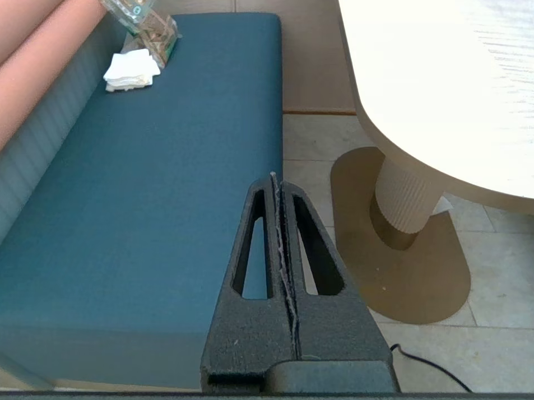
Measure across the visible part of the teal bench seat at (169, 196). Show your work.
True size ≈ 127.9 cm
Endpoints: (61, 378), (277, 17)
Size in the image = √((277 - 61)² + (378 - 17)²) = 421 px
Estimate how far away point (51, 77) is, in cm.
75.6
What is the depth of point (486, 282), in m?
1.112
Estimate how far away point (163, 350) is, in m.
0.642
